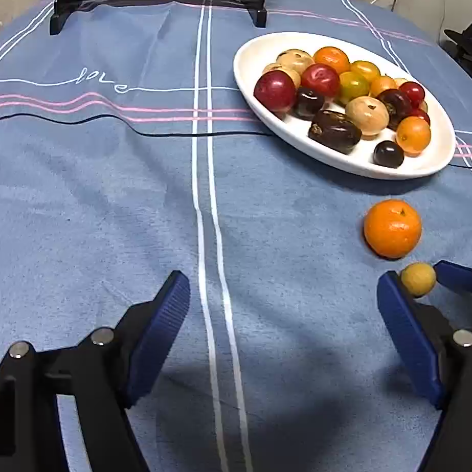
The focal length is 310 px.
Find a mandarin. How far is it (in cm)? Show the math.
Location: (392, 228)
Endpoints: (370, 250), (413, 207)
Span in pixels = √((413 - 370)² + (250 - 207)²) = 61 px
True span ≈ 4.5 cm
Depth = focal length · true span / span in pixels = 310 · 4.5 / 61 = 22.9 cm
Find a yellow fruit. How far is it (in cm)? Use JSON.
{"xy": [418, 279], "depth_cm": 20.1}
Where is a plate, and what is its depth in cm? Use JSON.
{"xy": [364, 170], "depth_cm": 23.8}
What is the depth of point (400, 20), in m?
0.643
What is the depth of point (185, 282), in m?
0.115
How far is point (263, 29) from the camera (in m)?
0.453
